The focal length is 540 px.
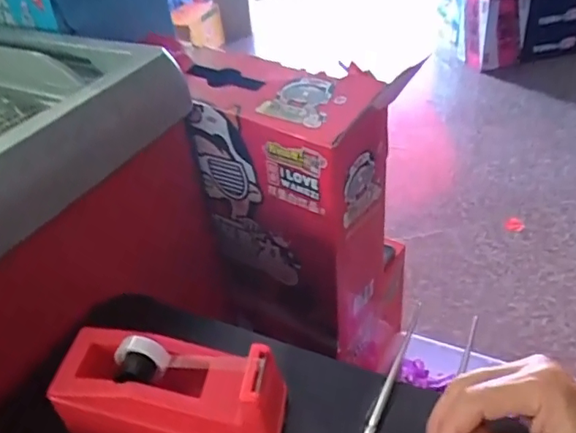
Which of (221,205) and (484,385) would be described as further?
(221,205)

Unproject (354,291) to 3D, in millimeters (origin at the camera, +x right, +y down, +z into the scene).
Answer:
(80, 89, 647)

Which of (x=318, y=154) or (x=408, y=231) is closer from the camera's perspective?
(x=318, y=154)

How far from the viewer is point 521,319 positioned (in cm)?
147.6

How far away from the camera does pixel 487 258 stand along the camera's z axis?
1727 millimetres

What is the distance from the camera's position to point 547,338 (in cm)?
142.2

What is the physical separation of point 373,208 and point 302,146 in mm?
121

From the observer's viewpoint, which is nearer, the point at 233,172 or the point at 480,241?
the point at 233,172

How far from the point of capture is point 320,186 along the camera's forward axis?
0.52 m

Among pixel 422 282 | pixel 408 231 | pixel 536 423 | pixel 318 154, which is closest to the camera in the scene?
pixel 536 423

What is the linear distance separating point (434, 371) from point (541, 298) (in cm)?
81.3

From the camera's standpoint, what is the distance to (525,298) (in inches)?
61.51

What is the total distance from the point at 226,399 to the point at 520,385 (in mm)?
179

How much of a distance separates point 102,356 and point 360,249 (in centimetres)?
31.1

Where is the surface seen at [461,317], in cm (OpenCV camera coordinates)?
(48.1, 28.0, 150.6)

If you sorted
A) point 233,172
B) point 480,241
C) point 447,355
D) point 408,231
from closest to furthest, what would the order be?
1. point 233,172
2. point 447,355
3. point 480,241
4. point 408,231

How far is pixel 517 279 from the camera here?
5.399 ft

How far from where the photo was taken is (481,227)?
184.6 cm

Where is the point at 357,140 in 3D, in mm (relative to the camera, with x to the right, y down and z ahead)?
(65, -71, 507)

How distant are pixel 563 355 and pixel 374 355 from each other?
722mm

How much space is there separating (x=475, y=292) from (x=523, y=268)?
21.4cm

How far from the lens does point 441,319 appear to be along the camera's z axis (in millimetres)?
1517

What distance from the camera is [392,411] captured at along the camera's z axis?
39.3 cm
